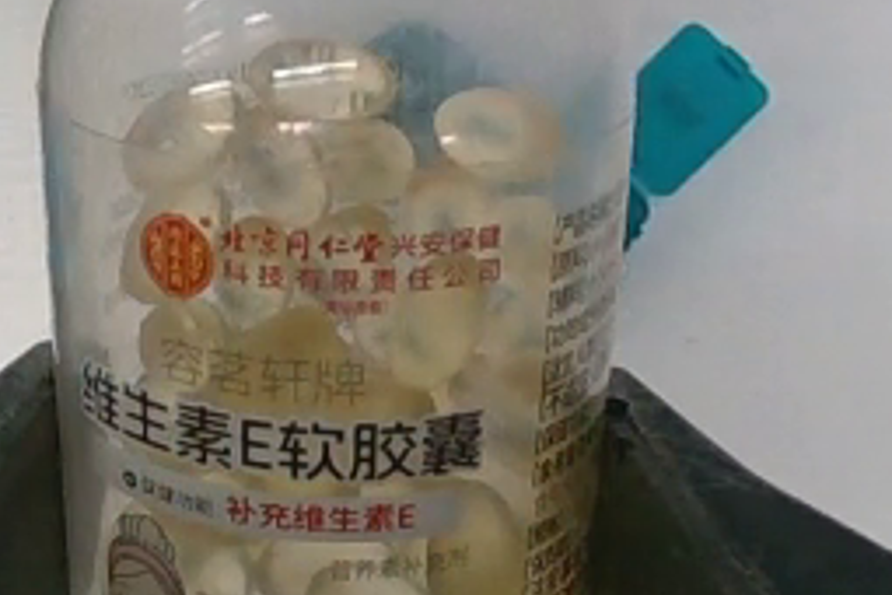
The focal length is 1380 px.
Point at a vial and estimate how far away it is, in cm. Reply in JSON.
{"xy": [337, 75], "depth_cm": 9.5}
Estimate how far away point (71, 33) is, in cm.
10.4
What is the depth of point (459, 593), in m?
0.110
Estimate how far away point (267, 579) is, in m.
0.107
